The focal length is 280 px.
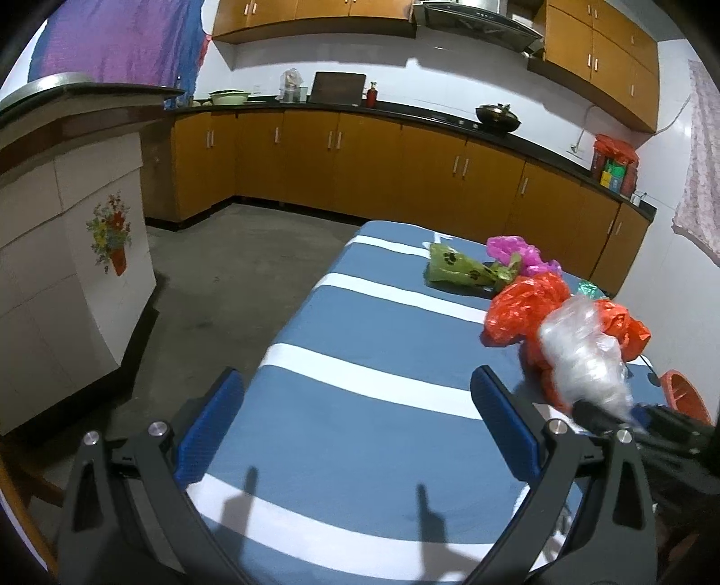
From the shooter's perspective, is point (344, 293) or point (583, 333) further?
point (344, 293)

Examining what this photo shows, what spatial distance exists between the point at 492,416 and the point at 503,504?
0.412ft

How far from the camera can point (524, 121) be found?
1.517m

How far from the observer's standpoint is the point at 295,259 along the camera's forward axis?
136.2cm

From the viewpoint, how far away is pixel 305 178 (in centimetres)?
168.1

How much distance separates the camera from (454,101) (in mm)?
1601

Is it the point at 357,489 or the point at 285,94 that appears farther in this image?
the point at 285,94

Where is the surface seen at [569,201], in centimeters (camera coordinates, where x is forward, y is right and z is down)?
(128.9, 131.8, -57.8)

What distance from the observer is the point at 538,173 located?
1.273 m

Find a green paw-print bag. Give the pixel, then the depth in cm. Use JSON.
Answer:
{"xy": [455, 270], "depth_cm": 33.3}

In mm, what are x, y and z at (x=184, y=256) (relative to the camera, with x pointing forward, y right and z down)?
(1250, -923, -199)

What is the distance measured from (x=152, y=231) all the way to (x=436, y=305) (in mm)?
1880

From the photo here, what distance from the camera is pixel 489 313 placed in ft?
0.901

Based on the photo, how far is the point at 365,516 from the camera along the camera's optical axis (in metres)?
0.127

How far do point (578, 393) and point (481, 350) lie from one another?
13.5 cm

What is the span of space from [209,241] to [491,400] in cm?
163.6

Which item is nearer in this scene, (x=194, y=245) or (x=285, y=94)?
(x=194, y=245)

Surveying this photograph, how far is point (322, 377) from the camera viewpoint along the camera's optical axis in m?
0.213

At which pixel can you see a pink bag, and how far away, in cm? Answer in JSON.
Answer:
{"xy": [525, 253], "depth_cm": 37.3}
